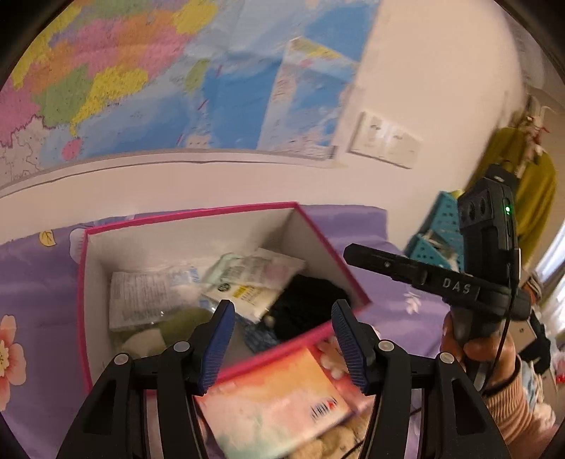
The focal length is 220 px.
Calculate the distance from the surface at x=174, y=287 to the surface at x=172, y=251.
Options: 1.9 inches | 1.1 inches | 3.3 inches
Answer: 1.9 inches
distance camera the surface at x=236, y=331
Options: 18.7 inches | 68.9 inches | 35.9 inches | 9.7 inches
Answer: 9.7 inches
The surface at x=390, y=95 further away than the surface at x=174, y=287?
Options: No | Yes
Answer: Yes
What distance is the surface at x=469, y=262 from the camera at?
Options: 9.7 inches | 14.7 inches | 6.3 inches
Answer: 6.3 inches
